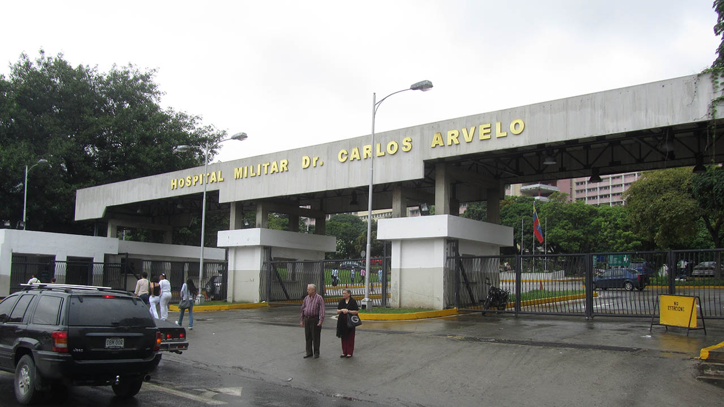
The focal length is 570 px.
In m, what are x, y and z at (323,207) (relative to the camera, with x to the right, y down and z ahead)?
(-2.21, 0.21, 33.00)

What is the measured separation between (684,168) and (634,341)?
32.9 metres

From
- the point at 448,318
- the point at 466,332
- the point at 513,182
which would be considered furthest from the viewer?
the point at 513,182

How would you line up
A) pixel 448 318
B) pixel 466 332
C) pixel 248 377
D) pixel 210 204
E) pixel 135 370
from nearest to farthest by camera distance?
pixel 135 370 < pixel 248 377 < pixel 466 332 < pixel 448 318 < pixel 210 204

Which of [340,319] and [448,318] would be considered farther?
[448,318]

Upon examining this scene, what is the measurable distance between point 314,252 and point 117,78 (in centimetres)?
3003

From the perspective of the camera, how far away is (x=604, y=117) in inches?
688

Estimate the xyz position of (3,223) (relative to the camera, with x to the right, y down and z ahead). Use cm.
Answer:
(-2573, 140, 4097)

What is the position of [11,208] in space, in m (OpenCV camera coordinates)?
(-25.97, 0.40, 42.22)

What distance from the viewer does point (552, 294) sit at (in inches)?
775

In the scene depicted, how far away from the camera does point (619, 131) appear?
17188 millimetres

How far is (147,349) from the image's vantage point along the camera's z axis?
852 cm

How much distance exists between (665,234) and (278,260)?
88.9 feet

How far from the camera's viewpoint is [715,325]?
15680 millimetres

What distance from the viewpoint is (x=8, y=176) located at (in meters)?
40.2

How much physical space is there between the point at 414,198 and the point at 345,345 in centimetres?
1405

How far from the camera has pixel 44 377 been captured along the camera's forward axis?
25.2ft

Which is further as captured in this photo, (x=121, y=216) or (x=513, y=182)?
(x=121, y=216)

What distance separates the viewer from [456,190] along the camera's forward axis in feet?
90.7

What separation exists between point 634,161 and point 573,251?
187 ft

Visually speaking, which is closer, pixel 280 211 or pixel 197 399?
pixel 197 399

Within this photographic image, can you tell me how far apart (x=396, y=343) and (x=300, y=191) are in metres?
13.2

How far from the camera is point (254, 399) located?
8.97 m
